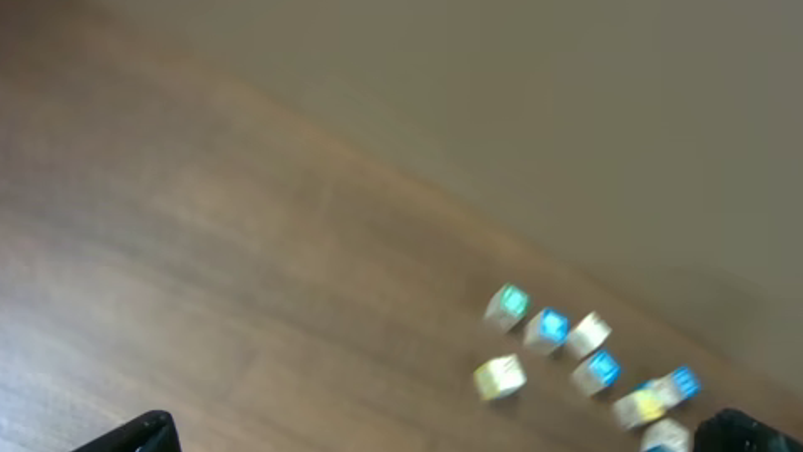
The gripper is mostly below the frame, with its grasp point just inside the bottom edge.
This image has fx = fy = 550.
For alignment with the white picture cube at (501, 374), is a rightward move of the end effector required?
yes
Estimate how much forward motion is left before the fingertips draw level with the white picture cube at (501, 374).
12.7 inches
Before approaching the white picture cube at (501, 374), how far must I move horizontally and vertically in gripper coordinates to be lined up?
1.8 inches to the right, 9.8 inches down
